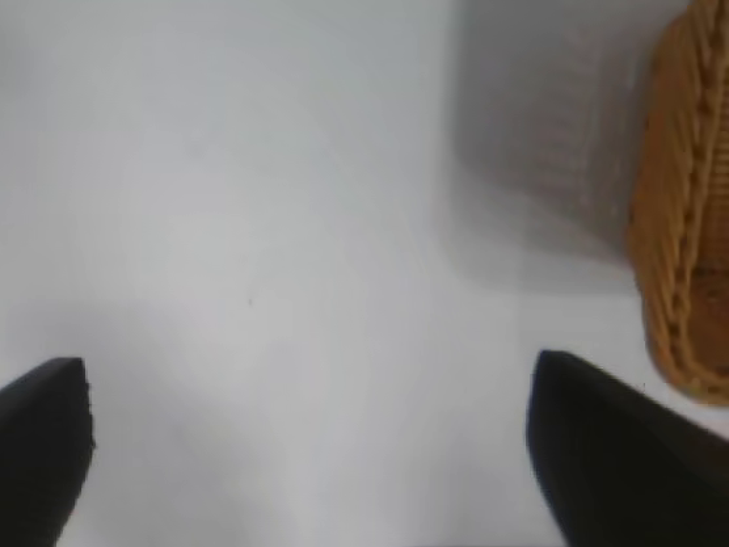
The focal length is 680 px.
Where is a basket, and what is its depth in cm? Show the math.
Position in the image: (690, 214)
Opposite edges: (677, 17), (677, 390)
Size in the image = 390 - 17 = 373 px
Actual size ~ 14.2 cm
Depth = focal length * actual size / size in the image = 680 * 14.2 / 373 = 25.9 cm
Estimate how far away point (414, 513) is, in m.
0.369
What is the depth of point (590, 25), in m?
0.316
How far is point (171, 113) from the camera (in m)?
0.316
